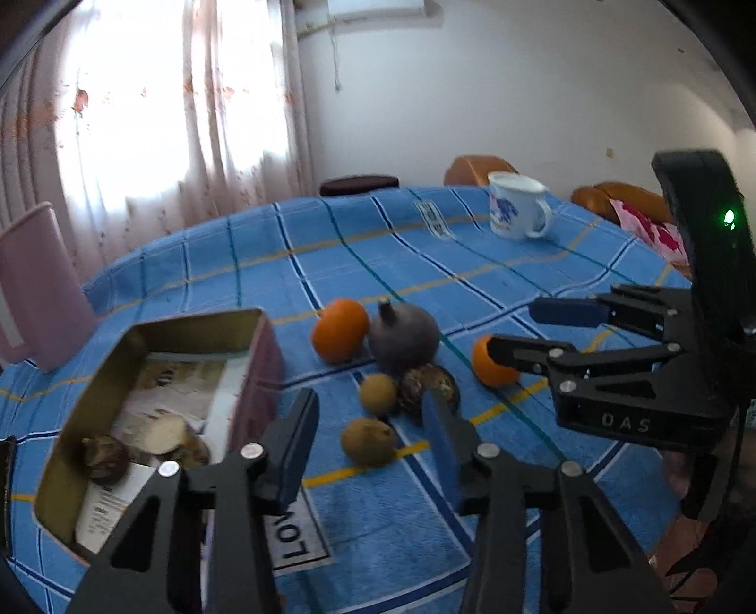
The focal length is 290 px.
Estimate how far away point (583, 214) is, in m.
0.38
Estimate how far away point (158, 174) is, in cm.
87.2
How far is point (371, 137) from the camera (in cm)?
210.9
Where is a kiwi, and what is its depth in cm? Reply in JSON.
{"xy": [368, 440], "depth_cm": 13.9}
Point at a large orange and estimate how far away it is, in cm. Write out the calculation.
Pixel: (339, 331)
Edge pixels: (325, 360), (355, 301)
Span in the image = sqrt((355 - 325)**2 + (360 - 301)**2) = 66 px
Actual span ~ 4.8 cm
Distance = focal length * actual span / span in the image = 290 * 4.8 / 66 = 21.1 cm
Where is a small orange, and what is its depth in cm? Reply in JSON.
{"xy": [494, 376], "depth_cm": 17.3}
